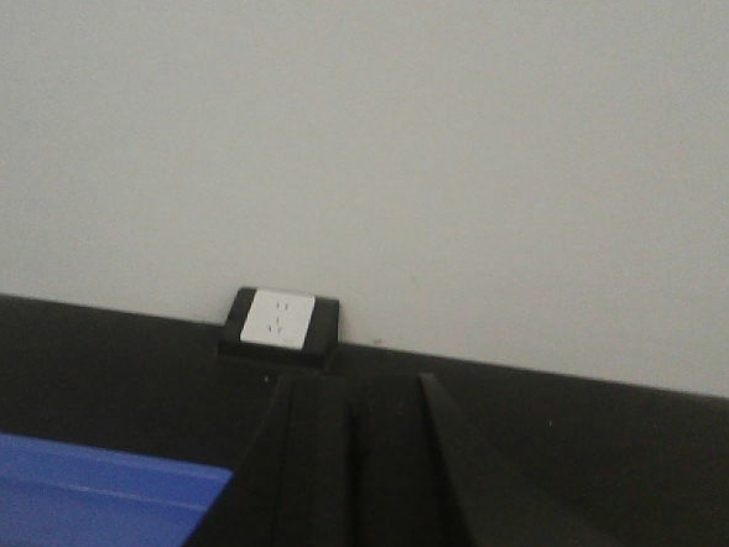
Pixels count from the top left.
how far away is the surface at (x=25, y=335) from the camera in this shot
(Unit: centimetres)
83.7cm.

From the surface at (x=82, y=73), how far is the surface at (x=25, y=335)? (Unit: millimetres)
365mm.

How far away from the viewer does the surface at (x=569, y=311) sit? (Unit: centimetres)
81.4cm.

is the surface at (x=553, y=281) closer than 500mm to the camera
No.

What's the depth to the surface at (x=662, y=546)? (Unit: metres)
0.555m.

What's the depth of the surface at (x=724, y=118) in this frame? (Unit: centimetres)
71.5cm.

